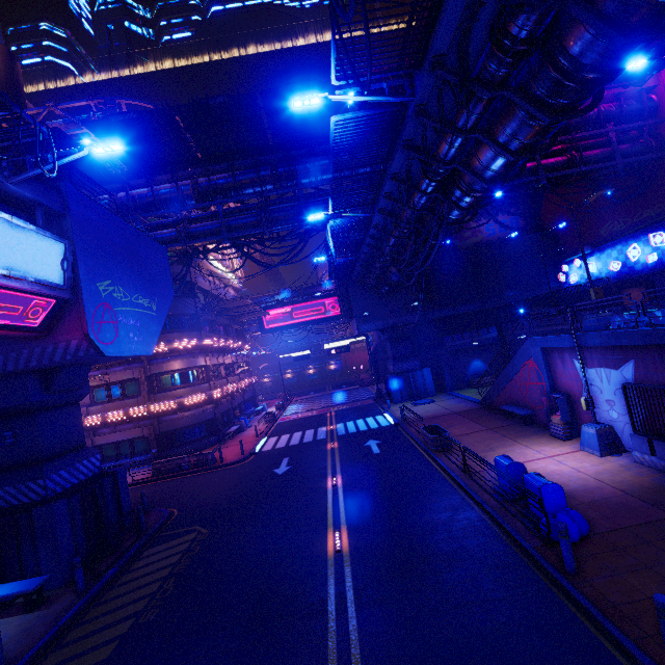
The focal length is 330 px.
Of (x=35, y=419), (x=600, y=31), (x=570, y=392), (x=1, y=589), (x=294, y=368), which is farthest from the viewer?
(x=294, y=368)

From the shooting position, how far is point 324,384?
66.5 metres

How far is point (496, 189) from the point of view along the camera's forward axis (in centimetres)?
1159

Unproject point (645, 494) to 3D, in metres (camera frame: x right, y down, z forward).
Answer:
(9.27, 4.78, 9.84)

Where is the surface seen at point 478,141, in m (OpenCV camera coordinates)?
(4.41, -5.77, 10.05)

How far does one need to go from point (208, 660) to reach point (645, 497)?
12335 millimetres

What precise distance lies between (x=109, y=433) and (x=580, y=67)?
33.1 meters

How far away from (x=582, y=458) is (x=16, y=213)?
2104 cm

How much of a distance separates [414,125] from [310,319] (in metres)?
42.5

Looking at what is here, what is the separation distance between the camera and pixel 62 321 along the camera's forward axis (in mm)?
11234

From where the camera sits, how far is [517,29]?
21.1 ft

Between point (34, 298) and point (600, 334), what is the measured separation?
63.4ft

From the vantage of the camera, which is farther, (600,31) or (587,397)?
(587,397)

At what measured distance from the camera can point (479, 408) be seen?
23.4 meters

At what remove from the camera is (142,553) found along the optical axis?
500 inches

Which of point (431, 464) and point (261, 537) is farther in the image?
point (431, 464)

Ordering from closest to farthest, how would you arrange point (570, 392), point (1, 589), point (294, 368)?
1. point (1, 589)
2. point (570, 392)
3. point (294, 368)

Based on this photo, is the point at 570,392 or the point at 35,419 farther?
the point at 570,392

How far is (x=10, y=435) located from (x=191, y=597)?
897 cm

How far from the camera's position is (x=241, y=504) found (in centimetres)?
1547

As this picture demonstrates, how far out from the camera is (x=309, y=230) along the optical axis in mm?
21594

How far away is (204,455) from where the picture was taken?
896 inches

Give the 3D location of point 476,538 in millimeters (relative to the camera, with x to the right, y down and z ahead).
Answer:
(4173, 5980, 9641)
